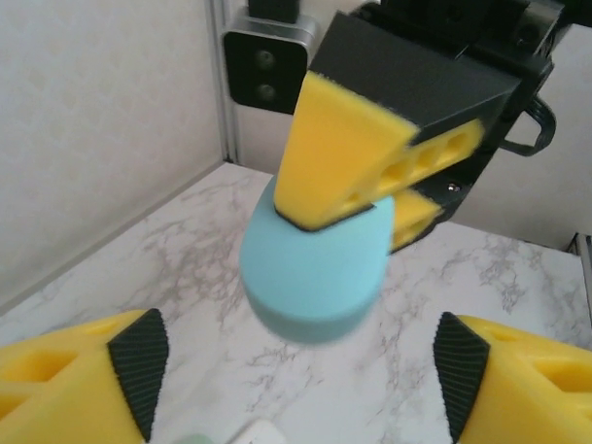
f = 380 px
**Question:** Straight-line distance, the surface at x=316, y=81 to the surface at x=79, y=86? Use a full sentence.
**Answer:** A straight line from the surface at x=316, y=81 to the surface at x=79, y=86 would be 576 mm long.

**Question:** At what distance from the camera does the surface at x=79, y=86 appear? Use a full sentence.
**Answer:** The distance between the lens and the surface at x=79, y=86 is 550 mm.

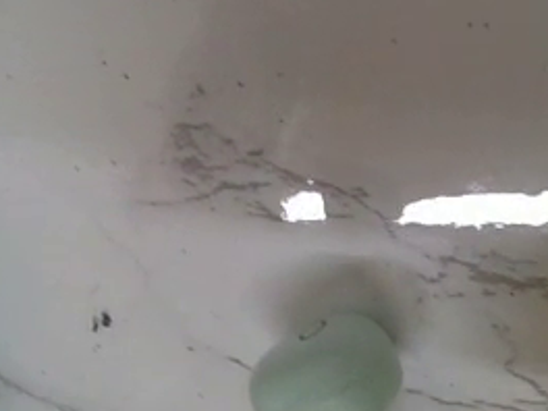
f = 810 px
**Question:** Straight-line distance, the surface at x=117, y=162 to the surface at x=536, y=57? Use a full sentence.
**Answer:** A straight line from the surface at x=117, y=162 to the surface at x=536, y=57 would be 59 mm long.

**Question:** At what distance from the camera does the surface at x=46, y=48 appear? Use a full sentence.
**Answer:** The distance between the lens and the surface at x=46, y=48 is 108 mm.

